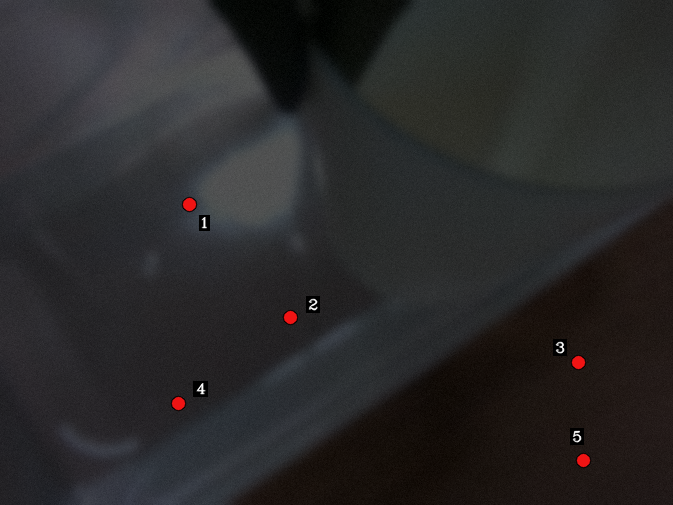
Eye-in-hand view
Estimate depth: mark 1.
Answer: 0.232 m
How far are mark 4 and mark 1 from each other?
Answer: 0.099 m
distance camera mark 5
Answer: 0.234 m
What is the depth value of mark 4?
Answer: 0.218 m
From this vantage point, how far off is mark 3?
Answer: 0.242 m
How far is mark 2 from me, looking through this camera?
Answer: 0.229 m
